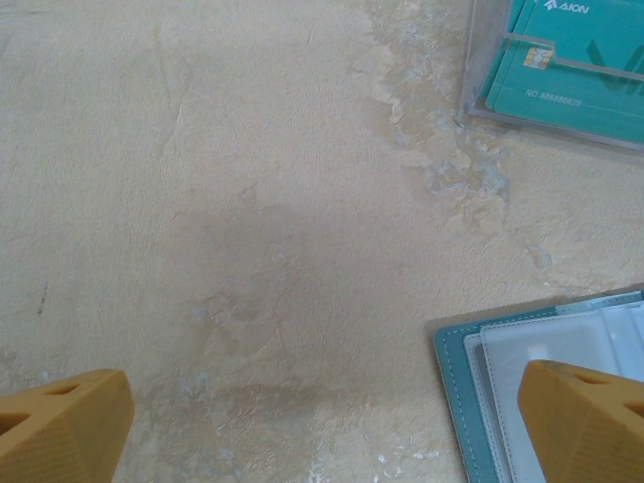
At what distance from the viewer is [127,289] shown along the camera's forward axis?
0.594 ft

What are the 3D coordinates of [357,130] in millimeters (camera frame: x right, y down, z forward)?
(21, -57, 206)

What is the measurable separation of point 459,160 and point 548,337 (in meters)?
0.094

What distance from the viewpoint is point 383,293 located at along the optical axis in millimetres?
183

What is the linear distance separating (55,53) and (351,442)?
0.253 metres

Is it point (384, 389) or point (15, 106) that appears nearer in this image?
point (384, 389)

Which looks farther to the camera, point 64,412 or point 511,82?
point 511,82

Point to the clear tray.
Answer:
(483,101)

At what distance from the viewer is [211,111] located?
0.681ft

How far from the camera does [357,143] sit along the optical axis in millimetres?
204

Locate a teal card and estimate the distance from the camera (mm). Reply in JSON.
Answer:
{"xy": [574, 70], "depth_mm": 181}

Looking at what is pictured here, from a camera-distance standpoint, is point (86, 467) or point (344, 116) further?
point (344, 116)

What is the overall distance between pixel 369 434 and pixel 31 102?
238mm

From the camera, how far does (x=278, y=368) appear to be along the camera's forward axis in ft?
0.567

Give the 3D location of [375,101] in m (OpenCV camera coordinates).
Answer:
(0.031, -0.074, 0.211)

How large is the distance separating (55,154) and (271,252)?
4.85 inches

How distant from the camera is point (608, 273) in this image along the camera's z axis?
0.187 metres

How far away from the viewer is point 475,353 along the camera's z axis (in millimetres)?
169

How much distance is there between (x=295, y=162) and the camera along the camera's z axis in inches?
7.89
